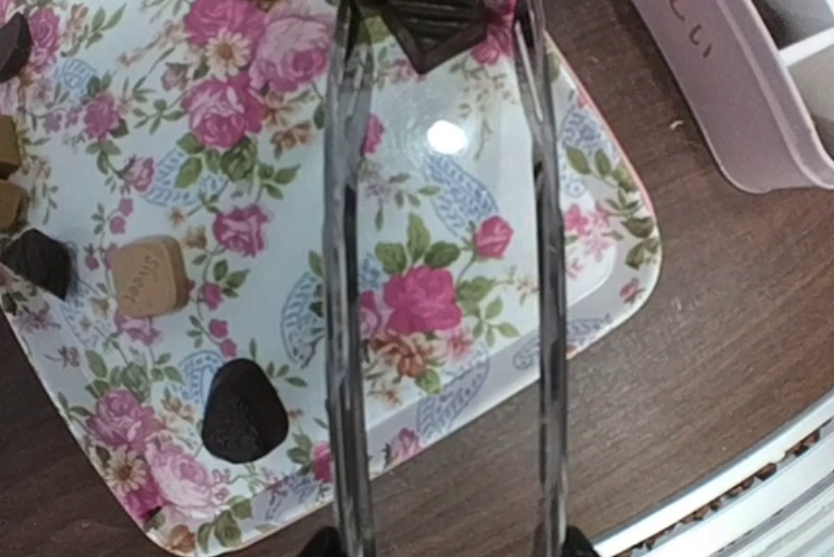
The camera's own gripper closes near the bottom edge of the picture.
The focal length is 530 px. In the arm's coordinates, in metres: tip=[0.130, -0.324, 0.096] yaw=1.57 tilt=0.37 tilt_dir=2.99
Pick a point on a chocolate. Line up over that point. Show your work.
Chocolate: at (151, 275)
Where the gripper would land: (435, 435)
Offset right in the image ≈ -0.095 m
Offset up in the image ≈ 0.050 m
Image right, in the arm's axes = (cos(yaw), sin(yaw)) = (cos(1.57), sin(1.57)) = (0.001, 1.000)
Image up, in the arm's axes = (-sin(yaw), cos(yaw)) = (-1.000, 0.001)
Move = offset right · image right + offset up · image up = -0.095 · (0.001, 1.000) + 0.050 · (-1.000, 0.001) = (-0.050, -0.095) m
New position = tip + move = (0.130, -0.324) + (-0.050, -0.095) = (0.080, -0.419) m
Distance to move = √((-0.050)² + (-0.095)²) = 0.107 m
Lined up before the move (within 0.02 m)? 0.107 ≥ 0.02, so no
